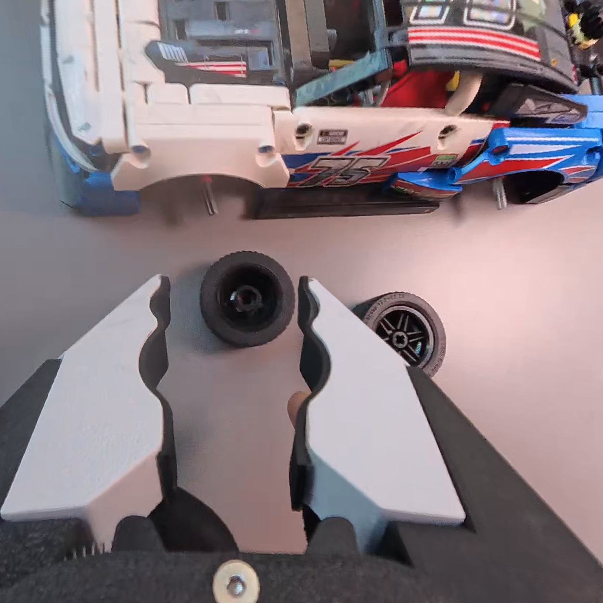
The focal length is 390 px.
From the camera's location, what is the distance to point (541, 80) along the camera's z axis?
0.173 metres

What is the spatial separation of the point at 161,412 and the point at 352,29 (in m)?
0.168

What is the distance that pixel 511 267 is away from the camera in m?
0.236

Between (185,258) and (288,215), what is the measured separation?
0.055 metres

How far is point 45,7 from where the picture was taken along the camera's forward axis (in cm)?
14.7

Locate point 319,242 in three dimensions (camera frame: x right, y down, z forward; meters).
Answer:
(0.005, -0.029, 0.202)

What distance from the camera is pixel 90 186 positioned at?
14.4 cm

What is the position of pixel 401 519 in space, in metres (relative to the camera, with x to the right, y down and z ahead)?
(0.015, 0.035, 0.064)

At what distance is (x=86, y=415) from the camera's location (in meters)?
0.071

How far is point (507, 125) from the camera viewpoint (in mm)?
187

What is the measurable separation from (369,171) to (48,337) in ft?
0.534

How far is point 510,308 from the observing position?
23.1cm

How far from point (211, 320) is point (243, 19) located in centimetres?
11.7

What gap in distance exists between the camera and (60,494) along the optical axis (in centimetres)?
5.7

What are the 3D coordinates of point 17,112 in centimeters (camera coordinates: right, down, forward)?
(-13.4, -8.8, 16.4)

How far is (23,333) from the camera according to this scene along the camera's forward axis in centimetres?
15.0
